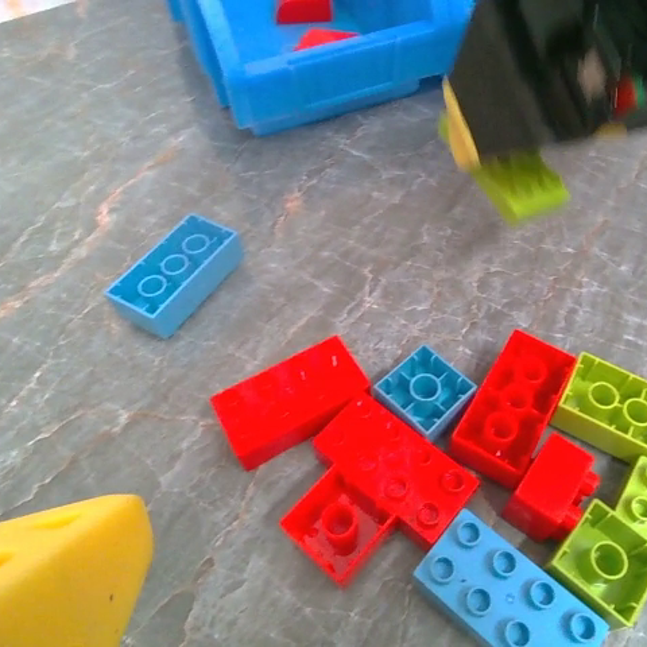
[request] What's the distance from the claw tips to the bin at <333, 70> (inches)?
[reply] approx. 12.2 inches
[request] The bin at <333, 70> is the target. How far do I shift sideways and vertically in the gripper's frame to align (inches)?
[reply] left 2.0 inches; up 2.8 inches
